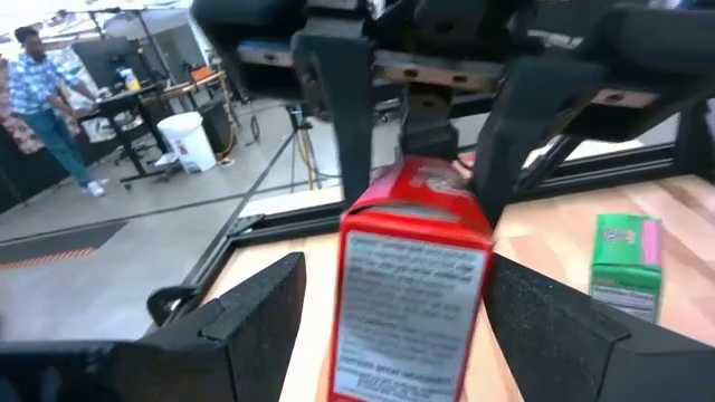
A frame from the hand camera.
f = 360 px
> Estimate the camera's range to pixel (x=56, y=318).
Its depth is about 217.9 cm.
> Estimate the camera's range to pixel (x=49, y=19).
Its depth is about 420.4 cm.
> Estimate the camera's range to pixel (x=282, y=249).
Its depth is about 60.6 cm.
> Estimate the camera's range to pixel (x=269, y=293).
Its depth is about 7.7 cm.
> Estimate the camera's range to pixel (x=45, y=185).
Its depth is about 448.2 cm.
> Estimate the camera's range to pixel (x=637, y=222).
Its depth is about 27.4 cm.
